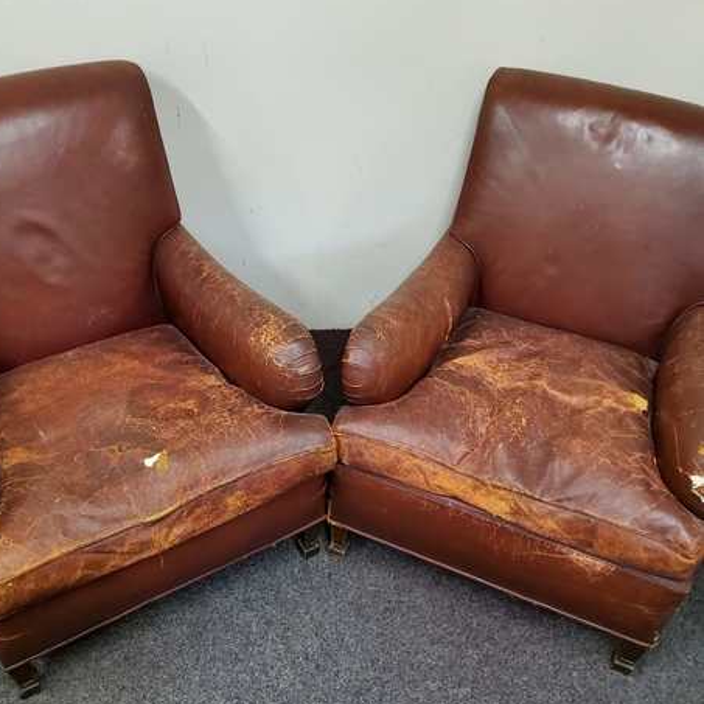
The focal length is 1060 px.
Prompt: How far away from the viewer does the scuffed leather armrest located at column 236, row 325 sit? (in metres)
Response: It's roughly 1.730 metres from the lens.

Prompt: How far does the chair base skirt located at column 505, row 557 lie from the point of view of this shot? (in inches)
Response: Close to 66.5 inches.

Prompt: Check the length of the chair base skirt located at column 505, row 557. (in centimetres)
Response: 57.8 centimetres or so.

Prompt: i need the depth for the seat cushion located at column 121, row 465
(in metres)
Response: Close to 1.620 metres.

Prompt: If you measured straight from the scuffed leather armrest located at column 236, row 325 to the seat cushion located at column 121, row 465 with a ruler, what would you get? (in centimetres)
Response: Around 29.4 centimetres.

